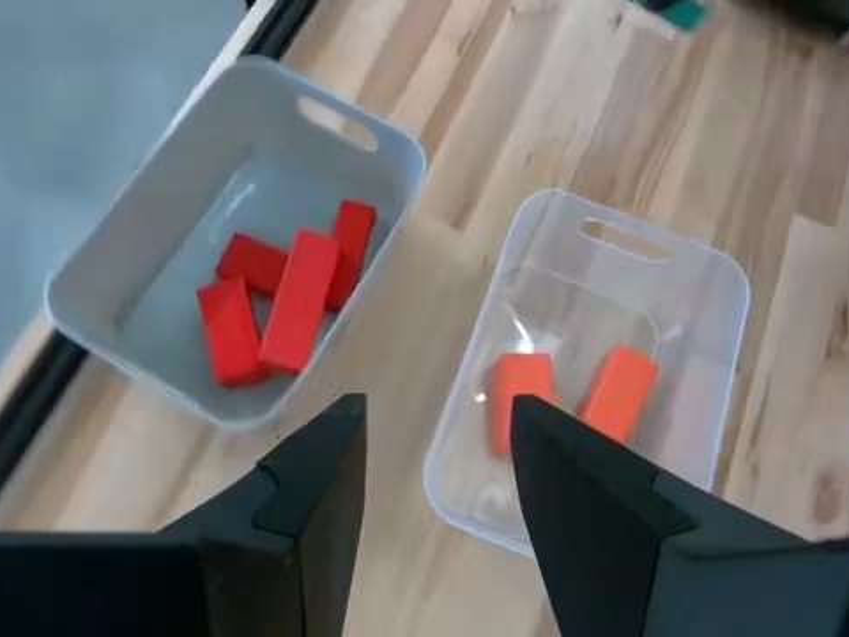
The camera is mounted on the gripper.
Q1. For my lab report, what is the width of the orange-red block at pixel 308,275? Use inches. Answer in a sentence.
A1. Measured across, the orange-red block at pixel 308,275 comes to 1.1 inches.

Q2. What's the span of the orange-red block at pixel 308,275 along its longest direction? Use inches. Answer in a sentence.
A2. In the real world, the longest dimension of the orange-red block at pixel 308,275 is about 3.4 inches.

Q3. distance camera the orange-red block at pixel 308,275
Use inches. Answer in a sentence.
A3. Along the camera's viewing axis, the orange-red block at pixel 308,275 is 13.7 inches out.

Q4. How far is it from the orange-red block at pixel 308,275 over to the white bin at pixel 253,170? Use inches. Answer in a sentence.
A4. Taking depth into account, the orange-red block at pixel 308,275 and the white bin at pixel 253,170 are 4.2 inches apart.

